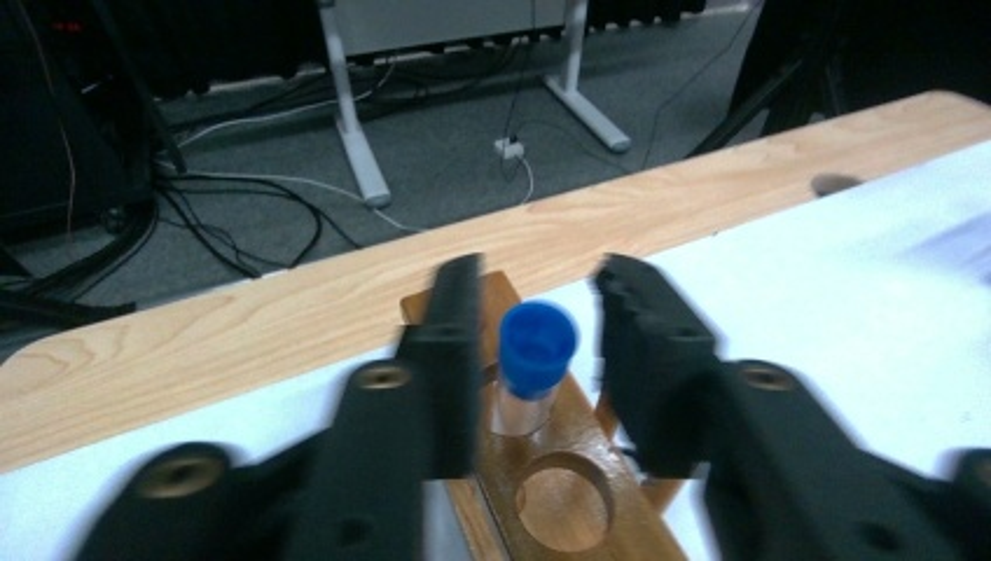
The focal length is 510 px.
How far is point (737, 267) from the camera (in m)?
0.29
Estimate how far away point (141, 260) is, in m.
1.19
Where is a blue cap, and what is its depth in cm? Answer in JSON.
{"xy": [538, 335], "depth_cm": 9.1}
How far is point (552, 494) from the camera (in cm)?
10.2
